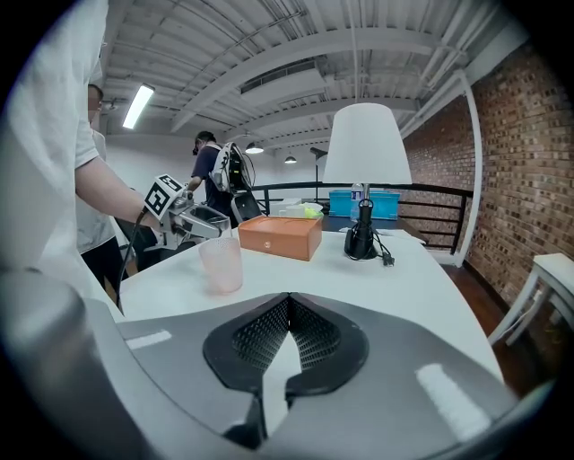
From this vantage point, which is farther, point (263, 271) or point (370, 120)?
point (263, 271)

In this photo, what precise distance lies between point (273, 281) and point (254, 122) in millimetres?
4628

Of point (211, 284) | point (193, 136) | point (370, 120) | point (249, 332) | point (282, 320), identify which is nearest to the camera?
point (249, 332)

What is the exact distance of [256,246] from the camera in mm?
411

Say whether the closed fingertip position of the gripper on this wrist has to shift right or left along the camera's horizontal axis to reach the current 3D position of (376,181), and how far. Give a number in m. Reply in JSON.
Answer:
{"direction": "right", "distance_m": 0.164}

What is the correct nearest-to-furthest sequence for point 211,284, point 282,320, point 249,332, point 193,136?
point 249,332 < point 282,320 < point 211,284 < point 193,136

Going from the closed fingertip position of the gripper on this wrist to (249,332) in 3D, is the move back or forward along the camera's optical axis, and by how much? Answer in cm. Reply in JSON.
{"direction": "back", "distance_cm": 4.6}

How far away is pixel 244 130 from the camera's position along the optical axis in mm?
3585

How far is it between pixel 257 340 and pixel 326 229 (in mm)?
545

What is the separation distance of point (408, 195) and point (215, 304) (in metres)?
4.337

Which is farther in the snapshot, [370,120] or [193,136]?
[193,136]

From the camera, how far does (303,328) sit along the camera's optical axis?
0.083 m

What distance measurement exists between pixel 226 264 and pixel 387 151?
1.161 ft

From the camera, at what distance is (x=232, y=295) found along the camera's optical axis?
0.239 meters

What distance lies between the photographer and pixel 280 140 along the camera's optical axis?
4717mm

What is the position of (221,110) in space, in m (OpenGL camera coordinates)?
(-1.683, 2.874, -2.544)

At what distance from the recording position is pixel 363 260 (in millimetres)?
318

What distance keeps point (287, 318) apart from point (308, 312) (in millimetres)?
29

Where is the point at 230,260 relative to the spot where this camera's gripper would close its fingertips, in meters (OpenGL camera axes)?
(-0.096, -0.008, -0.119)

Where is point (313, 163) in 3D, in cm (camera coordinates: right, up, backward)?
(95.8, 247.8, -495.0)

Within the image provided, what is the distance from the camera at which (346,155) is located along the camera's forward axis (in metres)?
0.238

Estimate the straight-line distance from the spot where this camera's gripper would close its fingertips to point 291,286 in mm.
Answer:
168

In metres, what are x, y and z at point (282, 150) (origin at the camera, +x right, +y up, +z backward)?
(-0.242, 3.137, -5.147)

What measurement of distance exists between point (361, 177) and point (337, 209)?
58.7cm

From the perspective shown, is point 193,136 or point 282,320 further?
point 193,136

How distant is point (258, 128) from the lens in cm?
342.7

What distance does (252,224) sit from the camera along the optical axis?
460 mm
